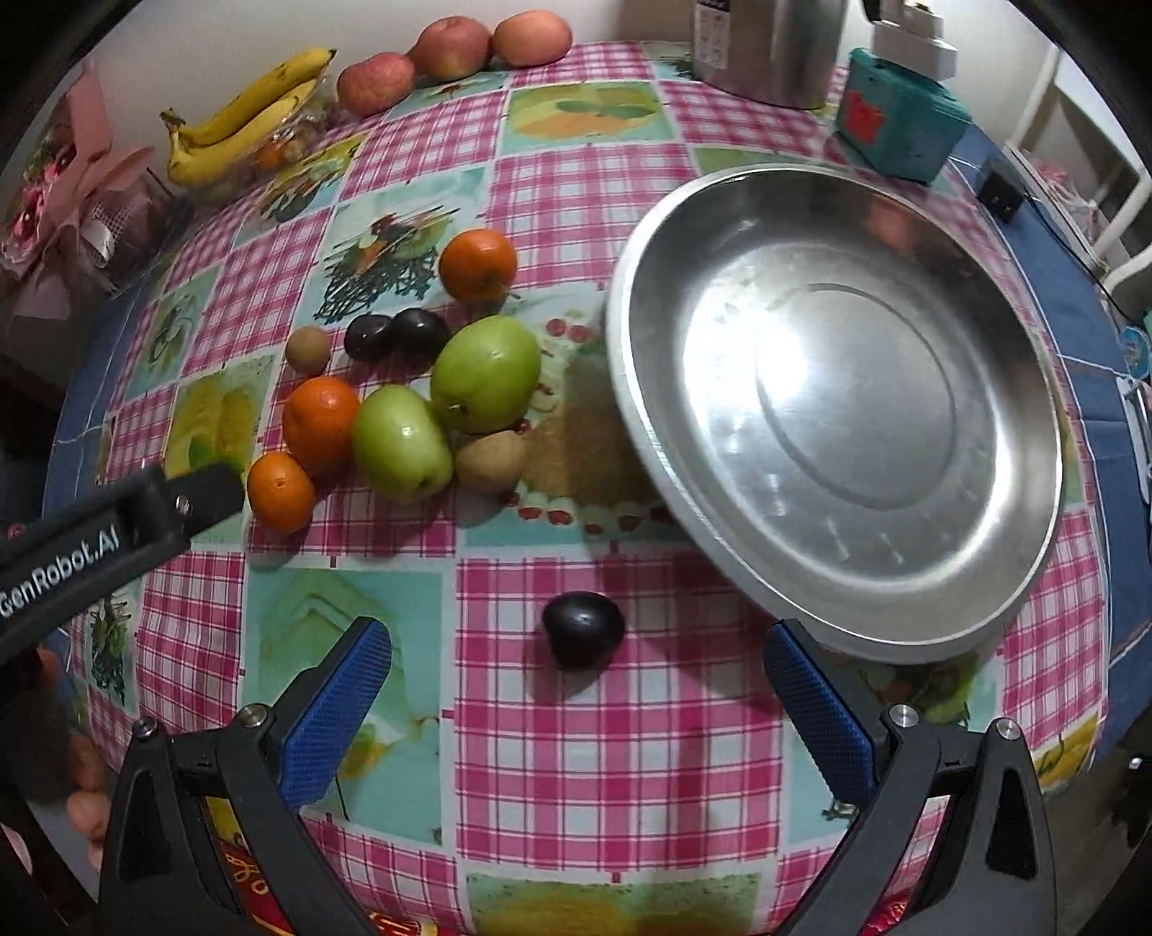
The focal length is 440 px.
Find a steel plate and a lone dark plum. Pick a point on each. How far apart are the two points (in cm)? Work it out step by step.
Steel plate: at (835, 402), depth ≈ 16.5 cm
Lone dark plum: at (583, 638), depth ≈ 13.7 cm
Difference in the image plane ≈ 14.0 cm
Depth difference = 16.5 − 13.7 = 2.8 cm
Straight-line distance = √(difference in the image plane² + depth difference²) = √(14.0² + 2.8²) = 14.3 cm
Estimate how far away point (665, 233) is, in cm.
16.1
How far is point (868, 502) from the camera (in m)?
0.15
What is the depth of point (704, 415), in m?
0.17
